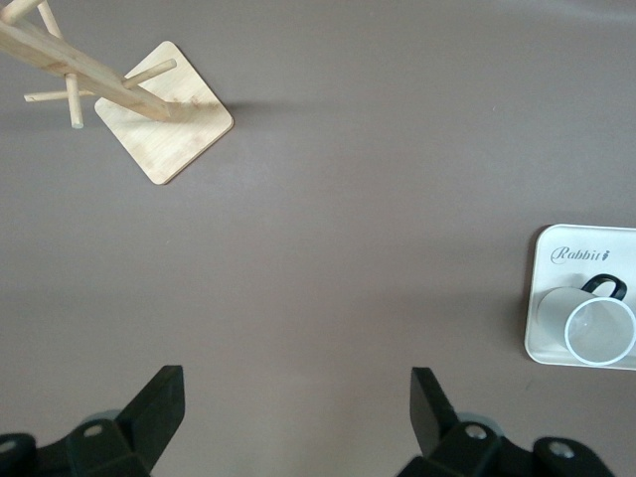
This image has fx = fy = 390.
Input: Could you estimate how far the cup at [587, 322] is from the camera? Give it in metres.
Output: Approximately 0.584m.
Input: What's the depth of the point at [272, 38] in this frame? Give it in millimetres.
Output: About 577mm from the camera.
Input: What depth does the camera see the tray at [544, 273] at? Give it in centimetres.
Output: Close to 59.3cm.
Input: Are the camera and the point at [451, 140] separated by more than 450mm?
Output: Yes.
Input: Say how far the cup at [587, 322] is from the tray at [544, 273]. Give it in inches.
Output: Around 3.8in.
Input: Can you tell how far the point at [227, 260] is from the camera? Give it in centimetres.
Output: About 61.5cm from the camera.
